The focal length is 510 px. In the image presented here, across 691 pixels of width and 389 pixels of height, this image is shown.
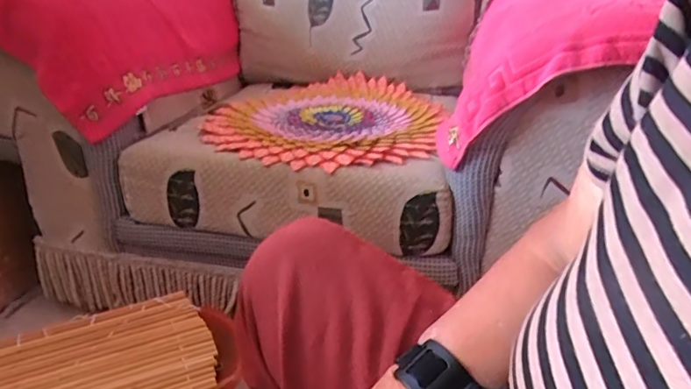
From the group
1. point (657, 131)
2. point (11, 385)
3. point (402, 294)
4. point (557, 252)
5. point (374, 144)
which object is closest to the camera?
point (657, 131)

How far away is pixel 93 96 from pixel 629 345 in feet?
2.686

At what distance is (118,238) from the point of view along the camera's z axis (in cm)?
87.7

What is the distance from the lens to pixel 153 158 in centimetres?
80.9

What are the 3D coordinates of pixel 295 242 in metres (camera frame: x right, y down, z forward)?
(-0.043, 0.042, 0.441)

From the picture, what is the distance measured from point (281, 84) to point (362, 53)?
20.3cm

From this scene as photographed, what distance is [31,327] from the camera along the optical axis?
3.468 ft

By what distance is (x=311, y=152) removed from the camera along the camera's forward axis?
0.767 metres

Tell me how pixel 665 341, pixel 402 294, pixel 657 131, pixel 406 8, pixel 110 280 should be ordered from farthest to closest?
pixel 406 8, pixel 110 280, pixel 402 294, pixel 657 131, pixel 665 341

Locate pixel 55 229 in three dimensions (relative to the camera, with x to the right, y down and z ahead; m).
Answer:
(-0.527, 0.065, 0.921)

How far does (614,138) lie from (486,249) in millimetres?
483

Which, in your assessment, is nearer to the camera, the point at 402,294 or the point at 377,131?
the point at 402,294

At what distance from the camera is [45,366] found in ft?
1.706

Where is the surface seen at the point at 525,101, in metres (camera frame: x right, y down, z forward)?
(0.220, -0.114, 0.617)

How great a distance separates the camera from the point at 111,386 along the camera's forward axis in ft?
1.631

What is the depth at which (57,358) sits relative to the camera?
531 mm

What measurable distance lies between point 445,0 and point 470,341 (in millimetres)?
924

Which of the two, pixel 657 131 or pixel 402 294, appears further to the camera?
pixel 402 294

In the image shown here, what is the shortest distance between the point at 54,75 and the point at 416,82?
67.9 cm

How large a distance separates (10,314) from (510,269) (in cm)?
107.3

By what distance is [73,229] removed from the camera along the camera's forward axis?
904 millimetres

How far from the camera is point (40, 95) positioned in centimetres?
79.4

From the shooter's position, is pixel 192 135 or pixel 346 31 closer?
pixel 192 135
